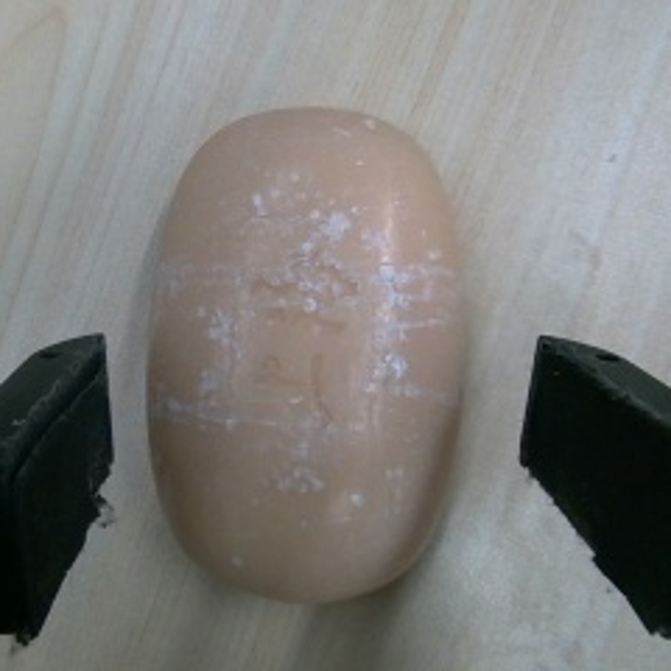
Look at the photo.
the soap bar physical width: 5.5 cm
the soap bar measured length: 8.9 cm
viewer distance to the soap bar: 10.3 cm
